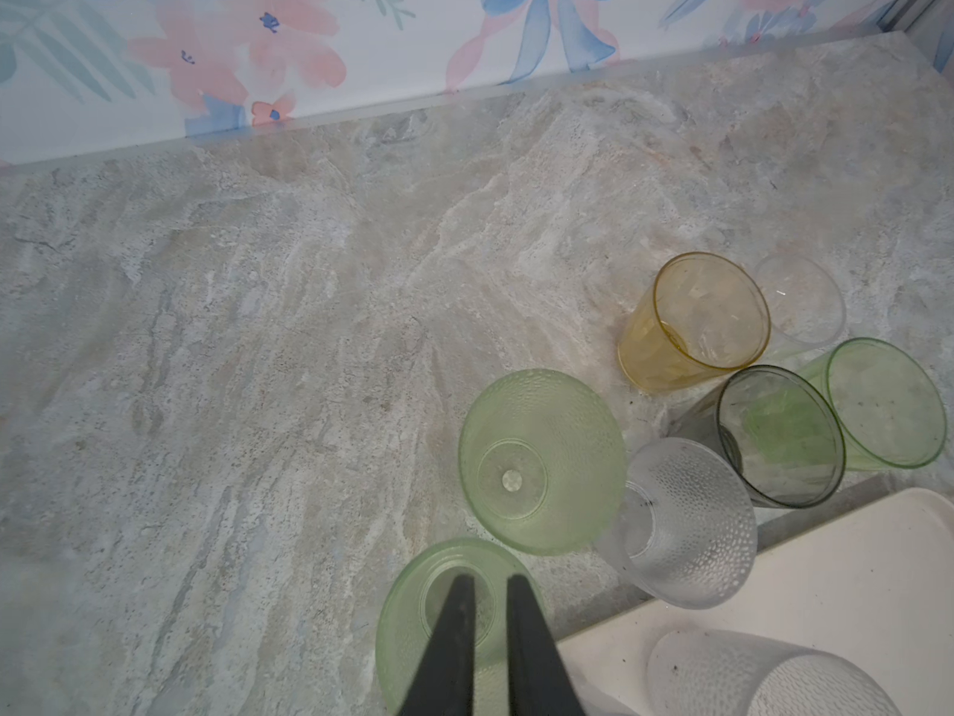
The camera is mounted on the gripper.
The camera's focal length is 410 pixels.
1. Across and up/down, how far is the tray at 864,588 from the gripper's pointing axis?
Right 25.3 centimeters and down 16.3 centimeters
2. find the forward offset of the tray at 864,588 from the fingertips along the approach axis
Approx. 11.7 centimeters
